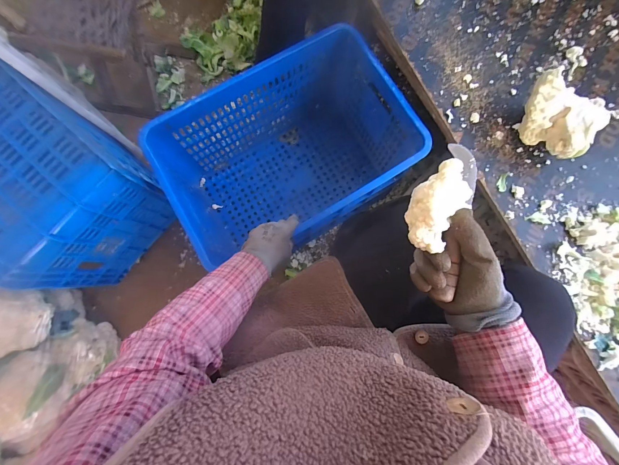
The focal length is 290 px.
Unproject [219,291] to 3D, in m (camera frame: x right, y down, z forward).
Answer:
(-0.129, 0.084, 0.409)

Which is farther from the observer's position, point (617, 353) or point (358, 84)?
point (358, 84)

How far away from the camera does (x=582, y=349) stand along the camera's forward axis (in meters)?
0.522

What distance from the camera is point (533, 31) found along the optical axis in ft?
1.926

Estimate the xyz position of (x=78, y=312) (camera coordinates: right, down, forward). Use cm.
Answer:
(-59.7, 20.7, 74.0)

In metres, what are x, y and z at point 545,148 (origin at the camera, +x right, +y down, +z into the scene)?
(0.411, -0.147, 0.499)

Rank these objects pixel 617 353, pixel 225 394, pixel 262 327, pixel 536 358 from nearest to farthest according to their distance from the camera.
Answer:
pixel 225 394 → pixel 536 358 → pixel 262 327 → pixel 617 353

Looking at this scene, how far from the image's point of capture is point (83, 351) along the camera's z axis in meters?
0.677

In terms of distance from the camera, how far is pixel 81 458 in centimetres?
15.8

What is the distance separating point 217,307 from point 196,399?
216mm

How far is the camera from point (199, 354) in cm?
33.5

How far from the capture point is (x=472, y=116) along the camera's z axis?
0.560 meters

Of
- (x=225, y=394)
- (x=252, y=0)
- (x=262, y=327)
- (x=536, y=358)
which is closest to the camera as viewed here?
(x=225, y=394)

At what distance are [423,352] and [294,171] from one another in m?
0.608

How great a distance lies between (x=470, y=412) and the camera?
17.3 cm

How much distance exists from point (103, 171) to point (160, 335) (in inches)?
14.24

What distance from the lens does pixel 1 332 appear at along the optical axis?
1.851ft

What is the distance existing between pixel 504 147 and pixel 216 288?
56.8cm

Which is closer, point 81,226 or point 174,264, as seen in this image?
point 81,226

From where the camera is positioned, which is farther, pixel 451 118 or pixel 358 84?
pixel 358 84

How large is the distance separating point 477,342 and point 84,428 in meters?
0.363

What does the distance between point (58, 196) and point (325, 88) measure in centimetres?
69.0

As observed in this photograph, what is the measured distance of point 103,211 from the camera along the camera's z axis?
1.892 ft
